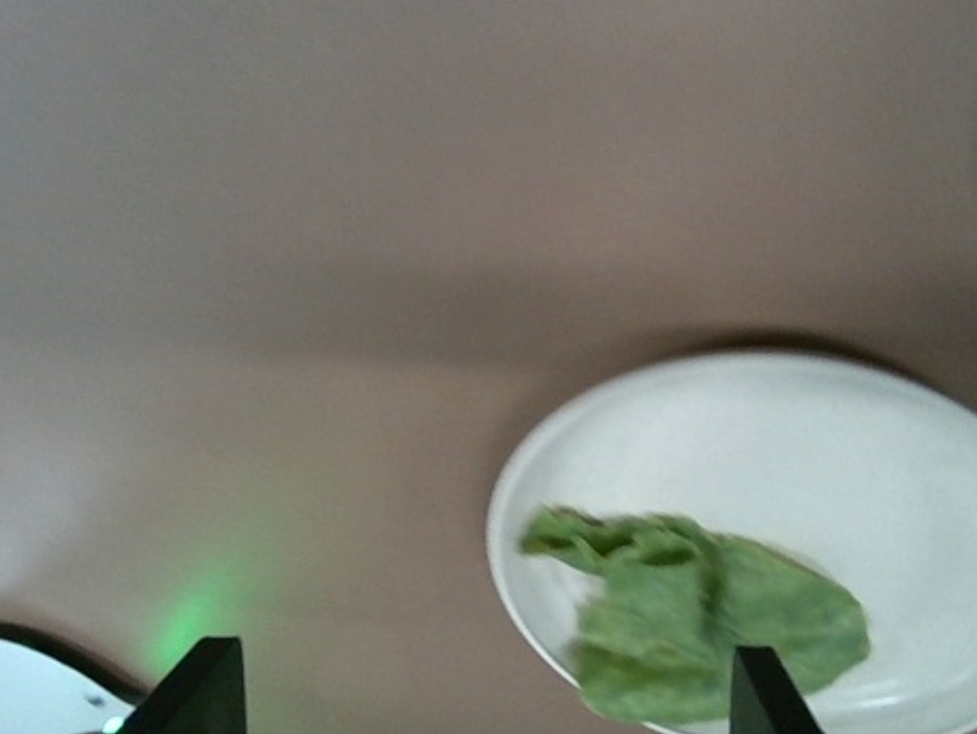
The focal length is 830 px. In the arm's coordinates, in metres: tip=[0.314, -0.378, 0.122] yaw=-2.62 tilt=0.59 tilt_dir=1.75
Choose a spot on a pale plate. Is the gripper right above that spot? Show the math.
Pale plate: at (826, 459)
Where the gripper would land: (597, 320)
Offset right in the picture ≈ 0.080 m
Offset up in the picture ≈ -0.042 m
Picture right, in the arm's axes = (cos(yaw), sin(yaw)) = (cos(-2.62), sin(-2.62)) = (-0.867, -0.498)
Picture up, in the arm's axes = (-sin(yaw), cos(yaw)) = (0.498, -0.867)
Move = offset right × picture right + offset up × picture up = 0.080 × (-0.867, -0.498) + (-0.042) × (0.498, -0.867) = (-0.090, -0.003) m
New position = tip + move = (0.314, -0.378) + (-0.090, -0.003) = (0.224, -0.381) m
Length of the move = √((-0.090)² + (-0.003)²) = 0.090 m
Lined up (within 0.02 m)? 0.090 ≥ 0.02, so no
